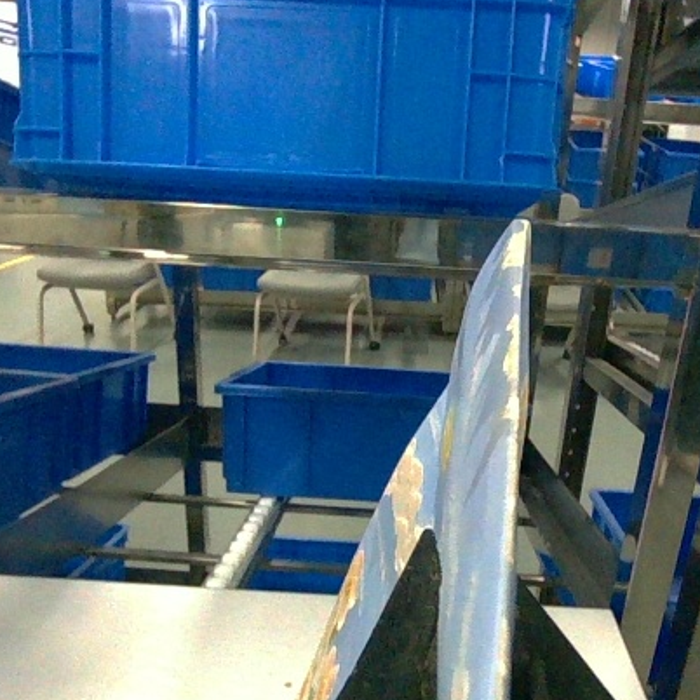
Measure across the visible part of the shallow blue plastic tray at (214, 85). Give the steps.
Real size ≈ 39.3 cm
Endpoints: (23, 85), (561, 85)
Size in the image = 561 − 23 = 538 px
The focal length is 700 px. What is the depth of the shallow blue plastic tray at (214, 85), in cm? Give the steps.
Depth = focal length × real size / size in the image = 700 × 39.3 / 538 = 51.1 cm
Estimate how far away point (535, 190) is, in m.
0.514
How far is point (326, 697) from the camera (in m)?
0.143
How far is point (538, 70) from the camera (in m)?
0.501
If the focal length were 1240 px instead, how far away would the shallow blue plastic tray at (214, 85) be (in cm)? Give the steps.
Depth = focal length × real size / size in the image = 1240 × 39.3 / 538 = 90.6 cm
